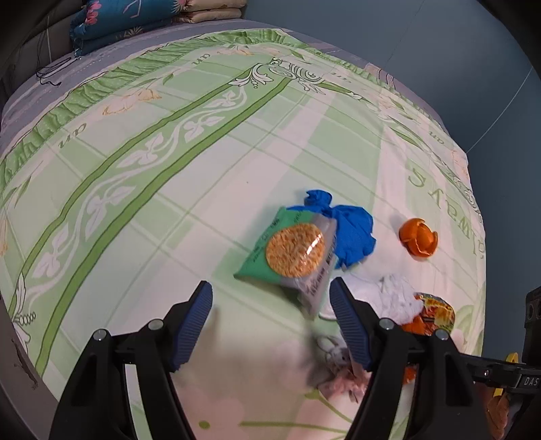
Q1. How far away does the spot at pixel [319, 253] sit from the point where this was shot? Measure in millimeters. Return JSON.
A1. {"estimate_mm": 158}

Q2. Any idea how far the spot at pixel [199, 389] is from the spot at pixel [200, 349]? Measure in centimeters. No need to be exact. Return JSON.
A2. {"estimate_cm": 4}

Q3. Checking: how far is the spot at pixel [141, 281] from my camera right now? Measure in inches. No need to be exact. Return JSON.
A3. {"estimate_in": 6}

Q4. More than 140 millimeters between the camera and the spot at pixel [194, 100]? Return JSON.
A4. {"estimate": true}

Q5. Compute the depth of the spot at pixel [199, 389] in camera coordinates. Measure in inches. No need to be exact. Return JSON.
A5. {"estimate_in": 5}

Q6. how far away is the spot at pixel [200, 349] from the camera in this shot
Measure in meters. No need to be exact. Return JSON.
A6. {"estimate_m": 0.14}

